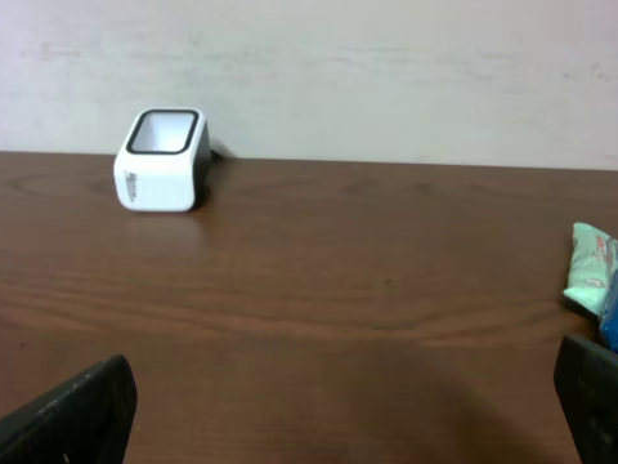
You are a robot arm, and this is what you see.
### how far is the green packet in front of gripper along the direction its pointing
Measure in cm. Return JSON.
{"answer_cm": 25.4}

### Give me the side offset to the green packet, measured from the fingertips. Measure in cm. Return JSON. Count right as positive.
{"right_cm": 23.5}

